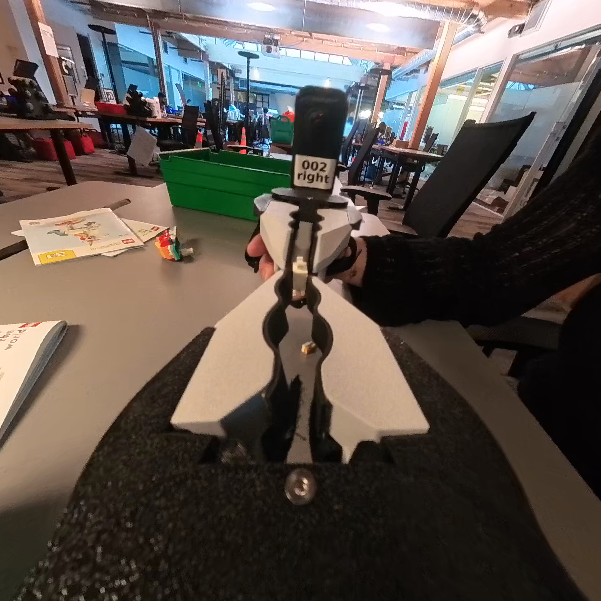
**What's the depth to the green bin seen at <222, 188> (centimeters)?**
It's roughly 53.1 cm from the lens.

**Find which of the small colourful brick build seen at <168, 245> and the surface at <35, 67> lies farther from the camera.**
My answer is the surface at <35, 67>.

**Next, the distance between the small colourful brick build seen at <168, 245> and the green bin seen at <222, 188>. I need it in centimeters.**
Roughly 22.9 cm in a straight line.

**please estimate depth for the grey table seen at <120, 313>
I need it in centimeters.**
Roughly 26.9 cm.

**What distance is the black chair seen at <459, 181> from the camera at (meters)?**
0.892 m.

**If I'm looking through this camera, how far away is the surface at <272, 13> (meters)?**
Depth: 4.506 m.

